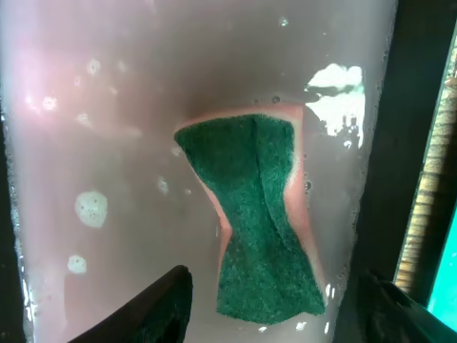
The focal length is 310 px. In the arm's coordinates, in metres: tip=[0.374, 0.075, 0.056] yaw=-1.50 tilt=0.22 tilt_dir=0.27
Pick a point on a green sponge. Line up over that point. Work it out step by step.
Green sponge: pixel (253, 199)
Going straight down, the gripper lands at: (274, 245)
Error right in the image: about -0.008 m
Error up in the image: about 0.019 m
Image right, in the arm's axes = (cos(yaw), sin(yaw)) = (cos(-1.50), sin(-1.50)) = (0.071, -0.997)
Image up, in the arm's axes = (-sin(yaw), cos(yaw)) = (0.997, 0.071)
Move = error right * image right + error up * image up = -0.008 * (0.071, -0.997) + 0.019 * (0.997, 0.071) = (0.018, 0.009) m
New position = tip + move = (0.374, 0.075) + (0.018, 0.009) = (0.392, 0.084) m
Length of the move = sqrt(0.018^2 + 0.009^2) = 0.02012 m
Already lined up (within 0.02 m)? 0.02012 >= 0.02, so no
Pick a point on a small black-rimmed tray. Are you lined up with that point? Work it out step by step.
Small black-rimmed tray: pixel (411, 143)
Going straight down, the gripper lands at: (274, 245)
Error right in the image: about 0.049 m
Error up in the image: about 0.040 m
Image right, in the arm's axes = (cos(yaw), sin(yaw)) = (cos(-1.50), sin(-1.50)) = (0.071, -0.997)
Image up, in the arm's axes = (-sin(yaw), cos(yaw)) = (0.997, 0.071)
Move = error right * image right + error up * image up = 0.049 * (0.071, -0.997) + 0.040 * (0.997, 0.071) = (0.043, -0.046) m
New position = tip + move = (0.374, 0.075) + (0.043, -0.046) = (0.417, 0.029) m
Length of the move = sqrt(0.043^2 + (-0.046)^2) = 0.063 m
Lined up (within 0.02 m)? 0.063 >= 0.02, so no
